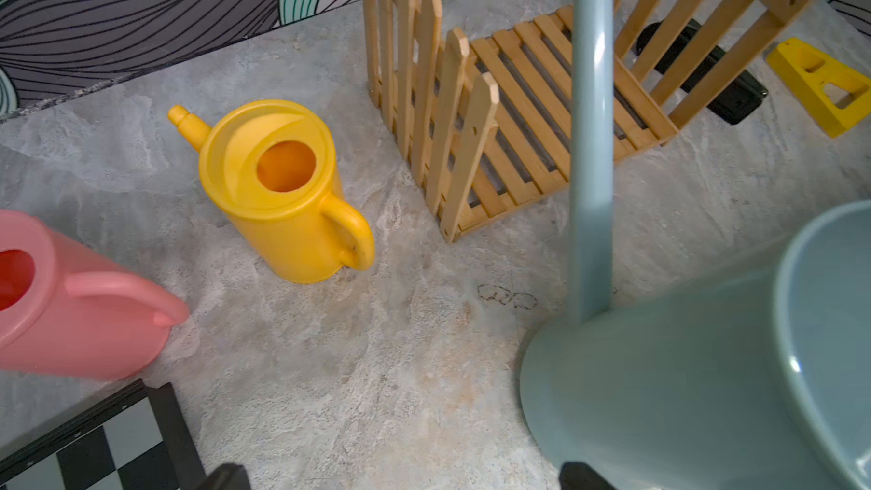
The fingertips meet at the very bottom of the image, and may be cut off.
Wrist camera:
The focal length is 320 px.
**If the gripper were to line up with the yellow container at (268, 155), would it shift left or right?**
Left.

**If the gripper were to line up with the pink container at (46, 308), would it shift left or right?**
Left.

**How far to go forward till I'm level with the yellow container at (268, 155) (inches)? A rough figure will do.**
7 inches.

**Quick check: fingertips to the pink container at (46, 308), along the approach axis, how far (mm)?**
111 millimetres.

